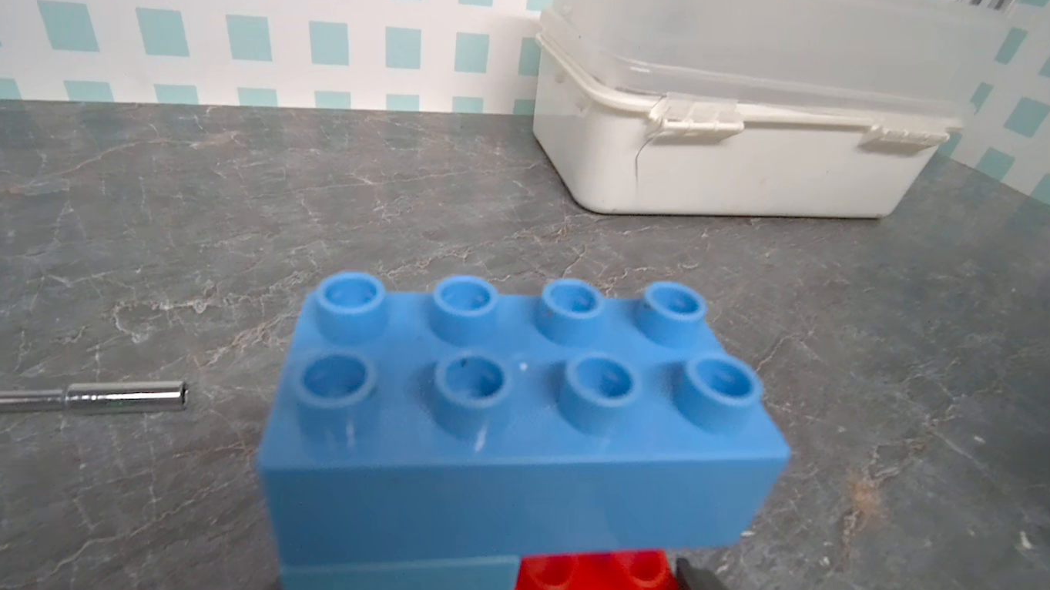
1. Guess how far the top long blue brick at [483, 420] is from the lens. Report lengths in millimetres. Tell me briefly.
The camera is separated from the top long blue brick at [483, 420] by 61 mm.
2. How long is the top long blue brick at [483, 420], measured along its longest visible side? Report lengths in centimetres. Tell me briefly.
Judging from the image, the top long blue brick at [483, 420] is about 6 cm long.
